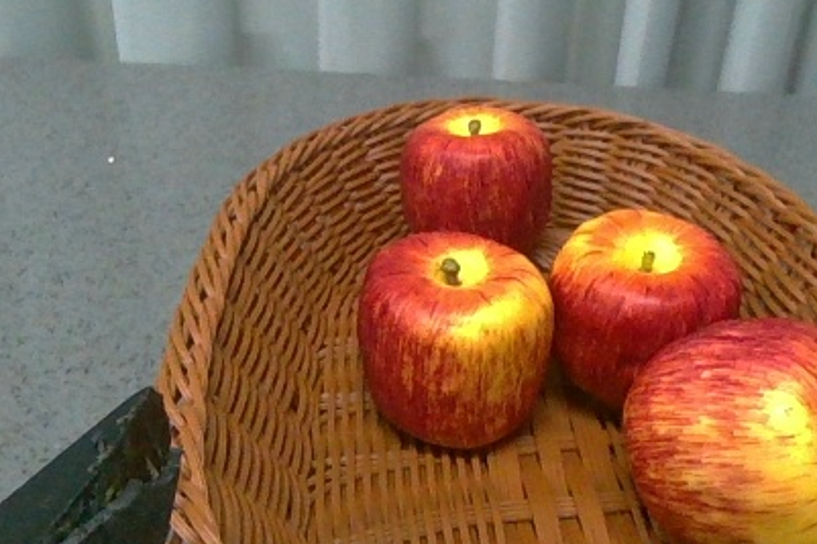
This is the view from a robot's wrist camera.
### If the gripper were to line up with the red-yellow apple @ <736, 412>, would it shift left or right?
Right

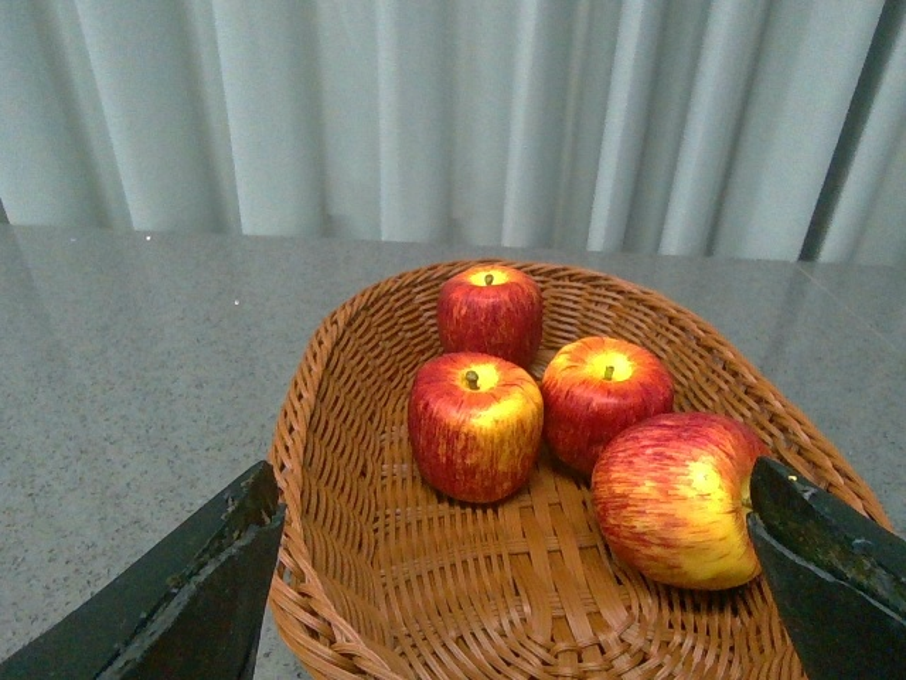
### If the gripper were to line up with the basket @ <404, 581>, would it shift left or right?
Left

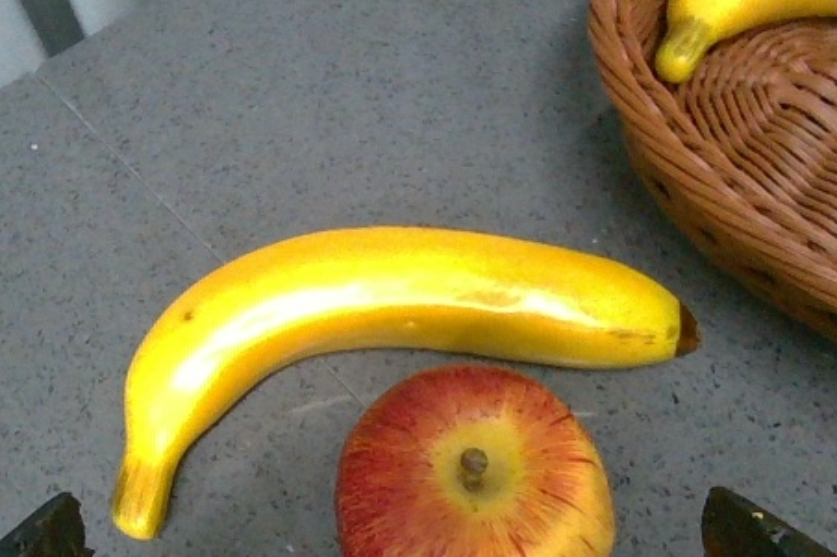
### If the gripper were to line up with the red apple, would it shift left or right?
Right

